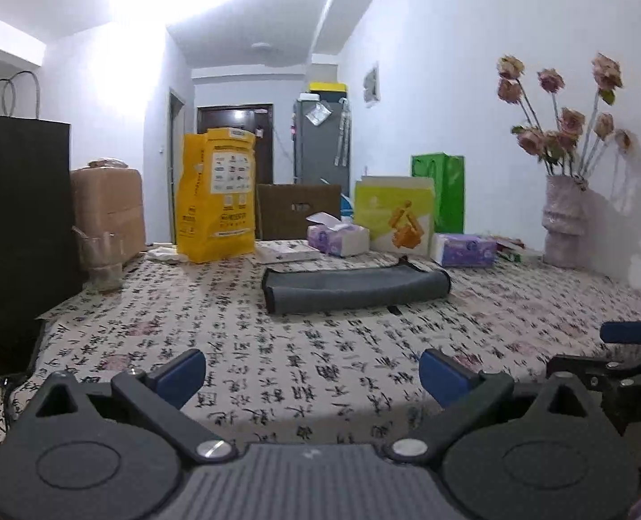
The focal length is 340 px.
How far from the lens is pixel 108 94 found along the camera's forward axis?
7.687ft

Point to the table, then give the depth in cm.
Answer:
[359, 373], 30.8 cm

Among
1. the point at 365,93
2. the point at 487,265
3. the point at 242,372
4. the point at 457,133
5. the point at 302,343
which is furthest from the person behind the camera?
the point at 365,93

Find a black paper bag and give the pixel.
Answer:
(10, 222)

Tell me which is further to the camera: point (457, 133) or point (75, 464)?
point (457, 133)

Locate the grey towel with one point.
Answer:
(356,282)

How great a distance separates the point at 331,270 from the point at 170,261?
39.5 cm

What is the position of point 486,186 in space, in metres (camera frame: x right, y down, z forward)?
(0.674, -0.300, 1.219)

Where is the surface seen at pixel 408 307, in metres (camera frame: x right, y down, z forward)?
(0.128, 0.069, 0.475)

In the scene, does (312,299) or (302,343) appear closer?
(302,343)

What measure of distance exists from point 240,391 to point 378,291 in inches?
10.49

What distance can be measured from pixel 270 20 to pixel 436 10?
7.673 feet

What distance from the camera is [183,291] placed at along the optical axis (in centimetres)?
53.2

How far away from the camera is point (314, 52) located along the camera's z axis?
11.777 ft

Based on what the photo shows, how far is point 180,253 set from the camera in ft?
2.488

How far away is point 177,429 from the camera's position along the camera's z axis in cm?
6.2

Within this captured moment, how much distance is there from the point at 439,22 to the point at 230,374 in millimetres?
1829

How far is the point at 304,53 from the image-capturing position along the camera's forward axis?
3859mm

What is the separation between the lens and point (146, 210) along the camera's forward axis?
277.8cm

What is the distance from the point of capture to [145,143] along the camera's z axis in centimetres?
262.3
